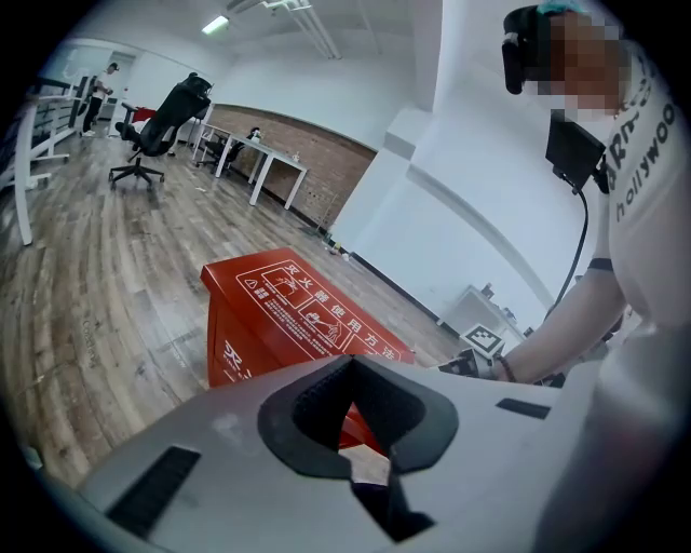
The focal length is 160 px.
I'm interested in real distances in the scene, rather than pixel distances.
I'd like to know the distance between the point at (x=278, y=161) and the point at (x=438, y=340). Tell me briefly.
Around 3.65 meters, point to point.
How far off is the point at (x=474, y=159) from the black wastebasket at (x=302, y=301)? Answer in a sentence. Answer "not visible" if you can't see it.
not visible
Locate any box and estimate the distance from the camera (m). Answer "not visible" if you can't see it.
(x=302, y=307), 0.25 meters
